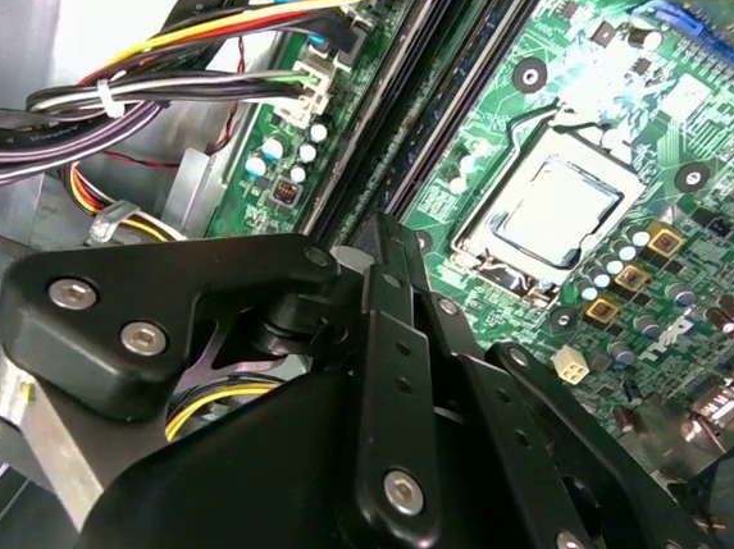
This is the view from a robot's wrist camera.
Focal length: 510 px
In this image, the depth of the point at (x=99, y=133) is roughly 144 millimeters.
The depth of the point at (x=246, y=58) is 191 millimeters.
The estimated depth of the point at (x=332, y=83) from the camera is 185 millimeters.
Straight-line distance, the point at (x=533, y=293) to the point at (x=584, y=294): 20 millimeters.
